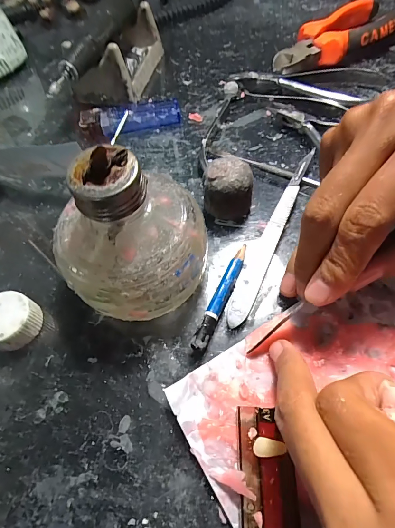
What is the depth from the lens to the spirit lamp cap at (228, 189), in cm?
18.7
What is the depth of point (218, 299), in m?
0.160
